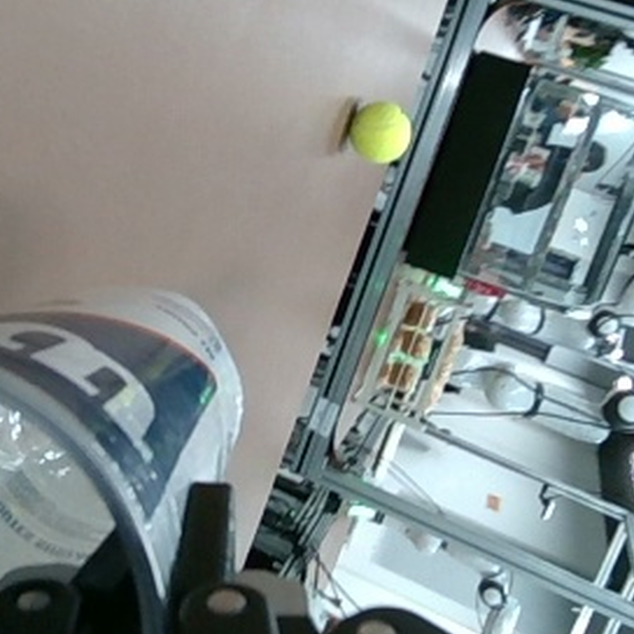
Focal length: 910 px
(1) Could you tell me the width of the ball? Tell me briefly.
Solution: Something like 6.9 centimetres.
